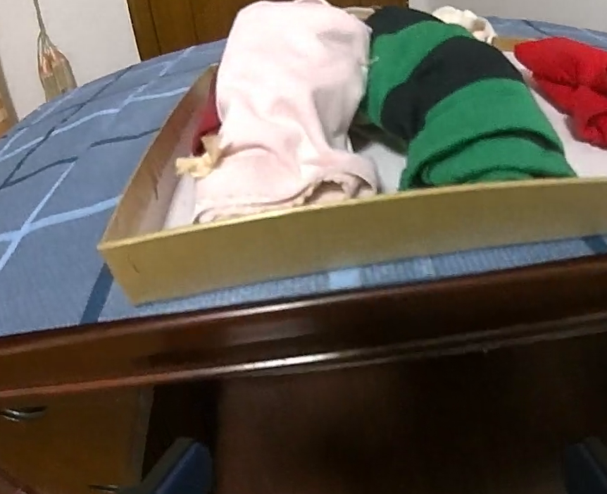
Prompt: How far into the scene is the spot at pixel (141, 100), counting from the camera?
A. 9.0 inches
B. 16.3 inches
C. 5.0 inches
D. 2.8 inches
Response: B

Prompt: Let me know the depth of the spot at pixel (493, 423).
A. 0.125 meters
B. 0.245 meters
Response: B

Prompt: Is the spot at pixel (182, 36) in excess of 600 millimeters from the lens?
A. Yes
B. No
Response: A

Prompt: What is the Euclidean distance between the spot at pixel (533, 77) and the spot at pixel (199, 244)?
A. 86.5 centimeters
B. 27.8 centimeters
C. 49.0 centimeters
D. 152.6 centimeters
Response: B

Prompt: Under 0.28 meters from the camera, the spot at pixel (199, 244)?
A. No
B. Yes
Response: B

